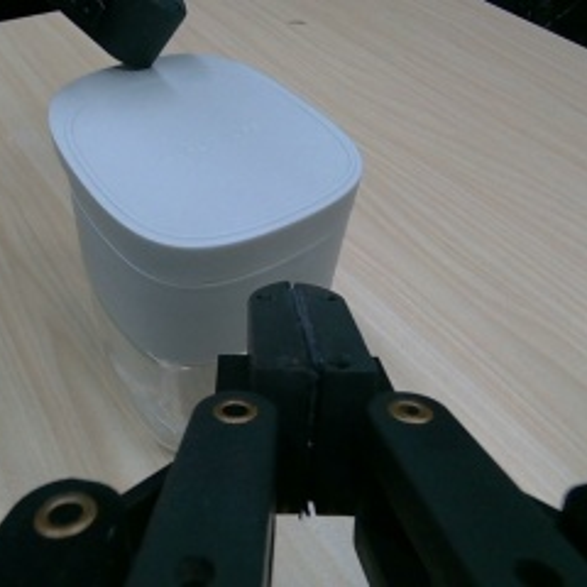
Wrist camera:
Prompt: how wide the lid is? Answer in a sentence.
Response: The lid has a width of 0.076 metres.

